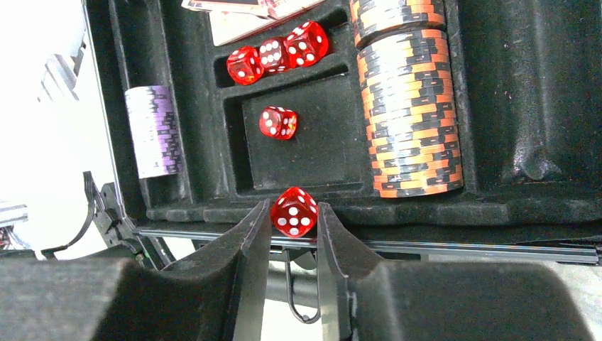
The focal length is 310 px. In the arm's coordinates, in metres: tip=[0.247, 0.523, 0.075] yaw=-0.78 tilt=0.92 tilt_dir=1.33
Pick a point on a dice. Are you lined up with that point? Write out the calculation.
Dice: pixel (293, 214)
Spot straight below the gripper: (294, 207)
Error right in the image ≈ 0.004 m
Error up in the image ≈ -0.001 m
Image right, in the arm's axes = (cos(yaw), sin(yaw)) = (cos(-0.78), sin(-0.78)) = (0.711, -0.703)
Image up, in the arm's axes = (-sin(yaw), cos(yaw)) = (0.703, 0.711)
Move = error right × image right + error up × image up = 0.004 × (0.711, -0.703) + (-0.001) × (0.703, 0.711) = (0.002, -0.004) m
Target = tip + move = (0.247, 0.523) + (0.002, -0.004) = (0.249, 0.519) m
Distance to move = √(0.002² + (-0.004)²) = 0.004 m
Lined up (within 0.02 m)? 0.004 < 0.02, so yes
